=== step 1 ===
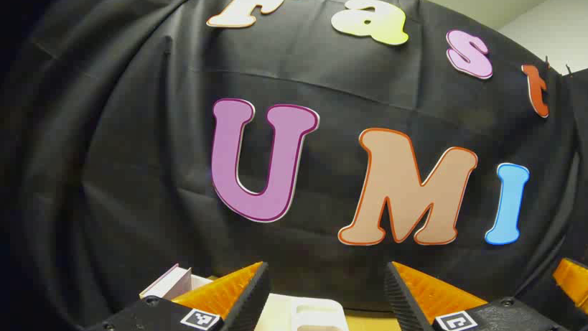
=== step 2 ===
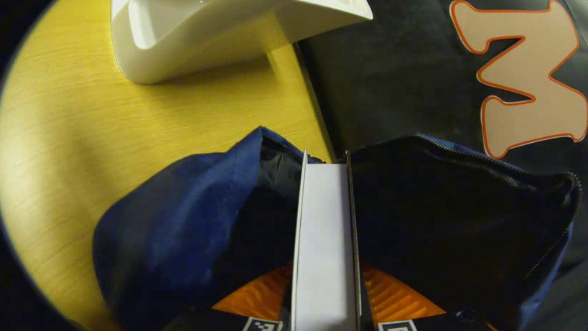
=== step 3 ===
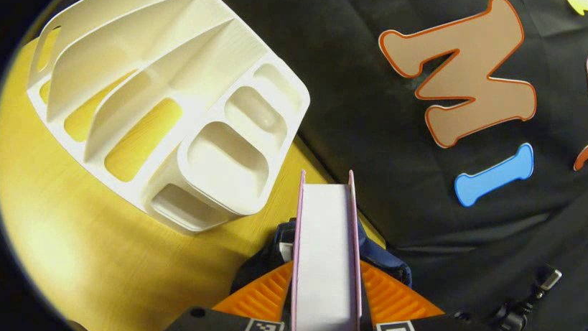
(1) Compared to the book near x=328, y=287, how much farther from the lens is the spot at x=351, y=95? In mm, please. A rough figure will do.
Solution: 338 millimeters.
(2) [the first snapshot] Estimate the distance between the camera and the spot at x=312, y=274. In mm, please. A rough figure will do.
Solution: 534 millimeters.
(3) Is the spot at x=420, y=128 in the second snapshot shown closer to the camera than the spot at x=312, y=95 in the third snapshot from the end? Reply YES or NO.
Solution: YES.
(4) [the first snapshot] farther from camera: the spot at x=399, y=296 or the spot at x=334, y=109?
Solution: The spot at x=334, y=109.
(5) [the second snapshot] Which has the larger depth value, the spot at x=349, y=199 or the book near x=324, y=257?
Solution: The spot at x=349, y=199.
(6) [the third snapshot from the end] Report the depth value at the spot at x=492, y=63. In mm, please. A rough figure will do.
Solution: 434 millimeters.
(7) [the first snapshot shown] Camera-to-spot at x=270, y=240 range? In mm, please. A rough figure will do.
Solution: 544 millimeters.
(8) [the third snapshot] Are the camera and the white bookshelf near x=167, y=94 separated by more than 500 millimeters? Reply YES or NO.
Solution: NO.
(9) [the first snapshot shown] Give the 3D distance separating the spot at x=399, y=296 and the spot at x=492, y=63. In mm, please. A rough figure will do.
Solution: 773 millimeters.
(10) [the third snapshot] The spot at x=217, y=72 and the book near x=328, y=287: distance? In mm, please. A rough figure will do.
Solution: 340 millimeters.
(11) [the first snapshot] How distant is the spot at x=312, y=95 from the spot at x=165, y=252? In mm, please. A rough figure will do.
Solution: 683 millimeters.
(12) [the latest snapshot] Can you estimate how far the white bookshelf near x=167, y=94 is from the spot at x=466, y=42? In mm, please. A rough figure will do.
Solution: 517 millimeters.
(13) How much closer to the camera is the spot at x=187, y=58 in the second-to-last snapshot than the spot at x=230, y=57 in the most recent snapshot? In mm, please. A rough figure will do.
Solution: 163 millimeters.
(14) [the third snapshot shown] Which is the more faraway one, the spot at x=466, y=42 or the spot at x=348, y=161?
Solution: The spot at x=348, y=161.
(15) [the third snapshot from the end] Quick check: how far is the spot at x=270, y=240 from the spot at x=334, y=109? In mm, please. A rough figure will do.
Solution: 389 millimeters.
